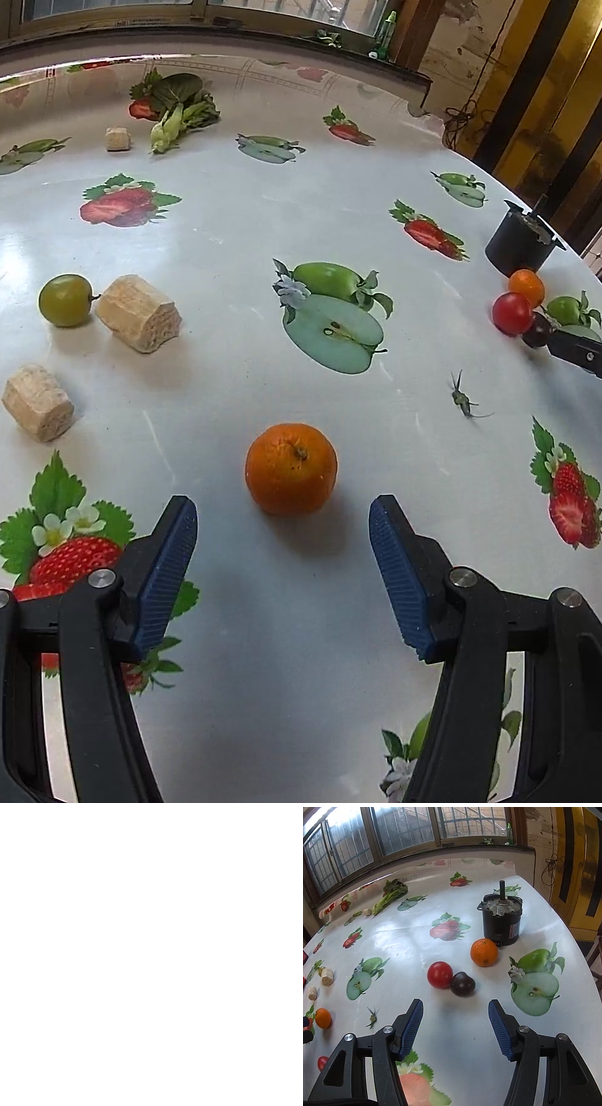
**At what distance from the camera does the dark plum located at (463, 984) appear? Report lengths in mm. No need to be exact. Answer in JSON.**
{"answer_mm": 148}

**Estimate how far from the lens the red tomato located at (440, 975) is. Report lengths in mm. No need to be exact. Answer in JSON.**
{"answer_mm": 155}

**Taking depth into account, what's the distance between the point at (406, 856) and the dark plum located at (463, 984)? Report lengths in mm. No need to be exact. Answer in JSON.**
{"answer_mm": 1263}

